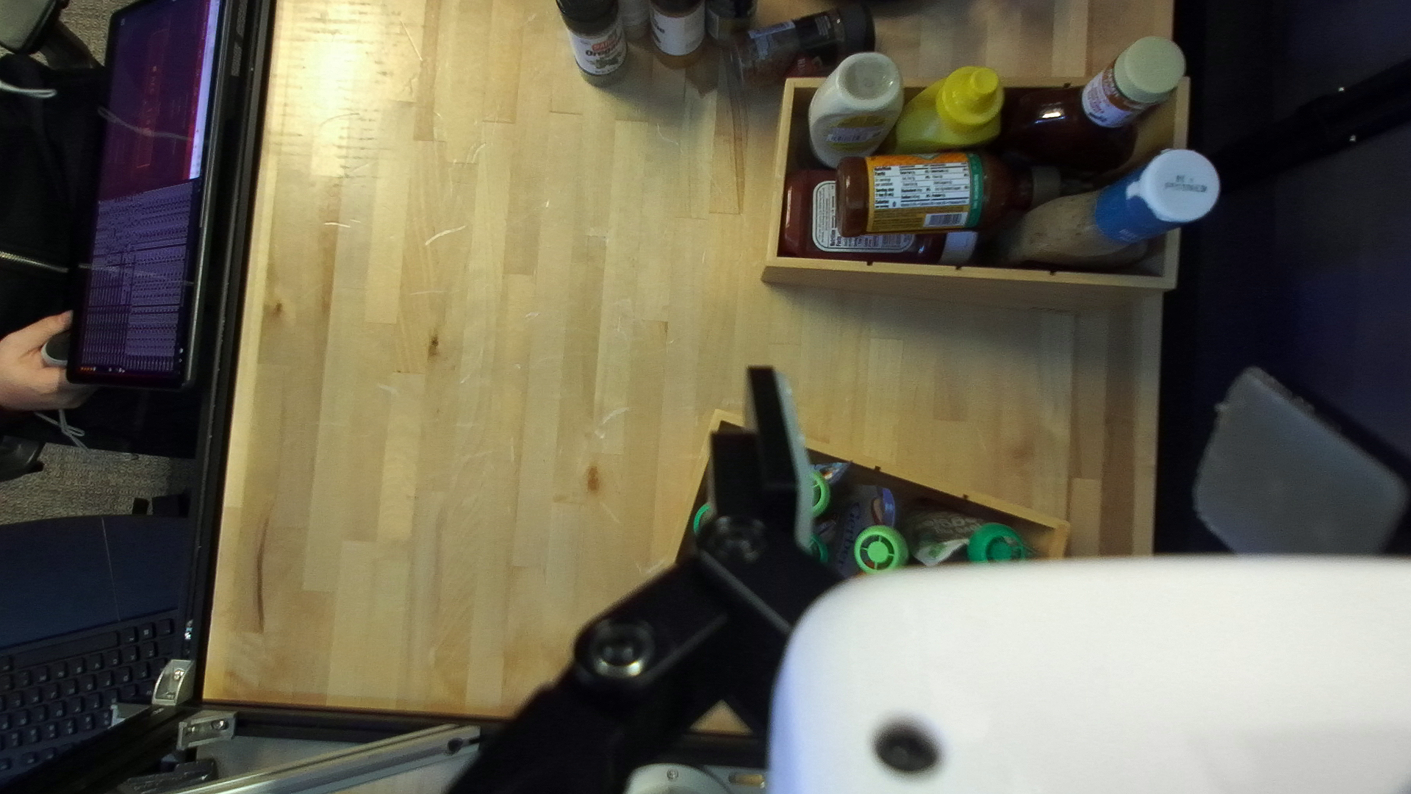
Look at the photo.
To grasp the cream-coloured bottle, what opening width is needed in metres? 0.057 m
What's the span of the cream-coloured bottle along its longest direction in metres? 0.090 m
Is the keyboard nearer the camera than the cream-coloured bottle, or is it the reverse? The cream-coloured bottle
